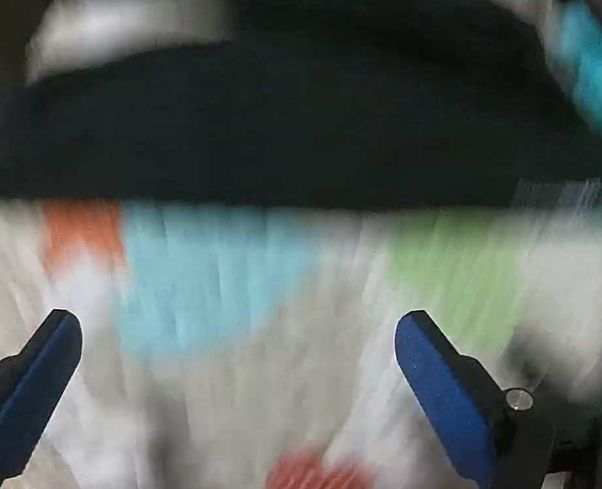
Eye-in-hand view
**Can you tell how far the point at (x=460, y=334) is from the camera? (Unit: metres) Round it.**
Around 0.20 m.

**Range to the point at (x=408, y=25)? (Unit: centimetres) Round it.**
Around 29 cm.

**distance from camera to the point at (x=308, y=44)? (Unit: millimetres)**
Around 271 mm.

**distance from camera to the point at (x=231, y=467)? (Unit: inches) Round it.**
Around 6 in.

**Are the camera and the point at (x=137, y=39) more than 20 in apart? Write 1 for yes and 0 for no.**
0

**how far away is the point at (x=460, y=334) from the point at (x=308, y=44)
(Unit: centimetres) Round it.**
Around 22 cm.

